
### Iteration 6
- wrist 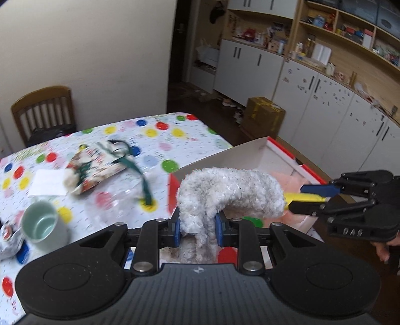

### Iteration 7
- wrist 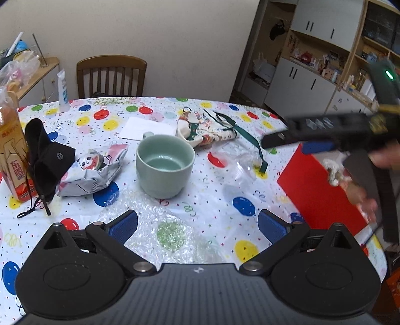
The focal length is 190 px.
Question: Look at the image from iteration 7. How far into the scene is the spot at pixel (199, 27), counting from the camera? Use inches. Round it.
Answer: 39

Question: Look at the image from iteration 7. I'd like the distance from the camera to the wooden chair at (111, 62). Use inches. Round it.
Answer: 36

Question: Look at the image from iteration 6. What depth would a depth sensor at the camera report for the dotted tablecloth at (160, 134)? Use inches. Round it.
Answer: 23

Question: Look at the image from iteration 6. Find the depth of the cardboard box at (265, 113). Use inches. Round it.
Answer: 70

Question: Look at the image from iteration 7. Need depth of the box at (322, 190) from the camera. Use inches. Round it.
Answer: 11

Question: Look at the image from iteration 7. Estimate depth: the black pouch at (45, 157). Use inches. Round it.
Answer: 9

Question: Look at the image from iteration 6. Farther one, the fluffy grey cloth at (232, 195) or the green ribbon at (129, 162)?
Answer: green ribbon

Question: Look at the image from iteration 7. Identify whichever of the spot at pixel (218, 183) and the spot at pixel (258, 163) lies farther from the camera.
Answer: spot at pixel (258, 163)

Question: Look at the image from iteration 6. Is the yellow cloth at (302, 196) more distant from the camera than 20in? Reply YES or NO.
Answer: NO

